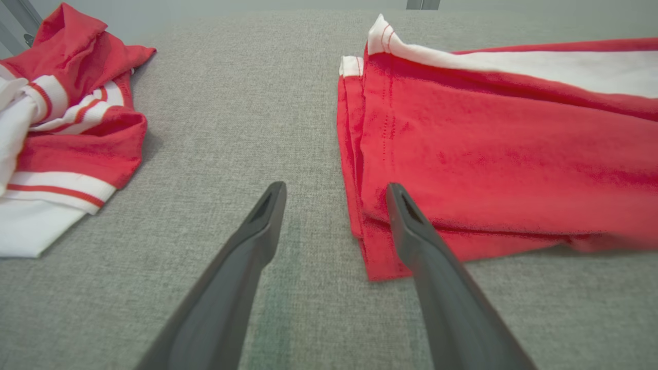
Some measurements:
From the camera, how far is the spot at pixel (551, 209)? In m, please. 0.112
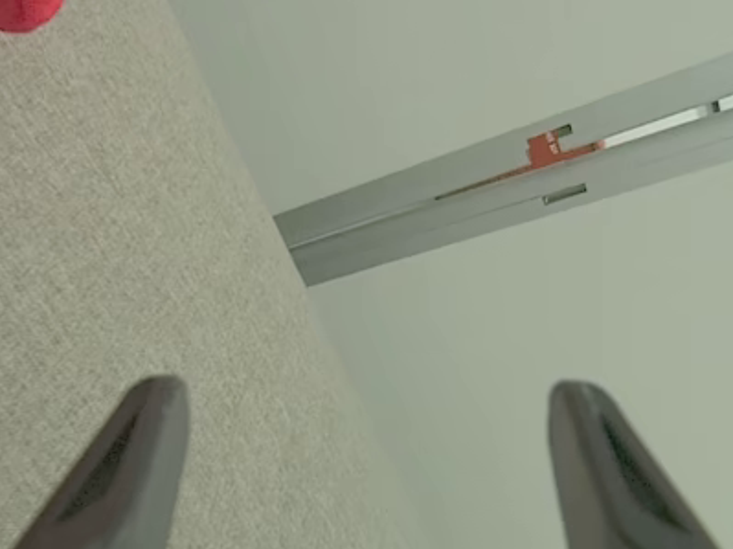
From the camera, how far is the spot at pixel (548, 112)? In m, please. 0.702
